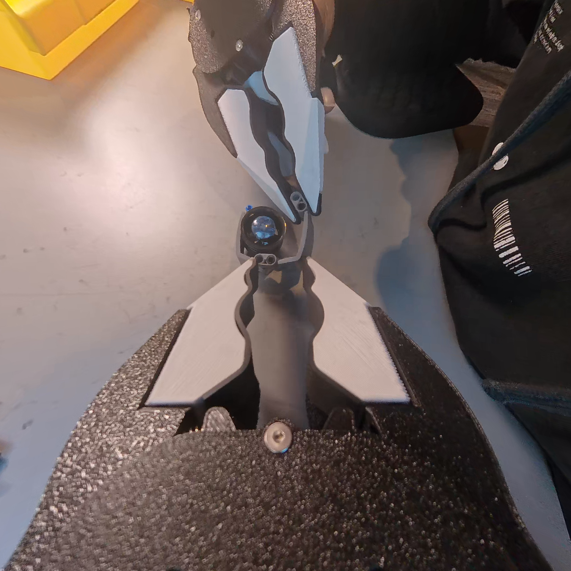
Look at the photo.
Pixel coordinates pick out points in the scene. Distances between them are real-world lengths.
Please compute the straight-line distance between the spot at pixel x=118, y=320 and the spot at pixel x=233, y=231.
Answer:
0.103 metres
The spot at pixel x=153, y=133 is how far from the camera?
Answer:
0.227 metres
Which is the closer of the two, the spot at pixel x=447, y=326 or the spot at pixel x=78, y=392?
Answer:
the spot at pixel x=78, y=392
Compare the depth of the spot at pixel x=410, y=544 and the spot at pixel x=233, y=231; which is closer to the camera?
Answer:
the spot at pixel x=410, y=544
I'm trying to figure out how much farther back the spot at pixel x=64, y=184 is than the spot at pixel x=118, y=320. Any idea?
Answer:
0.034 metres
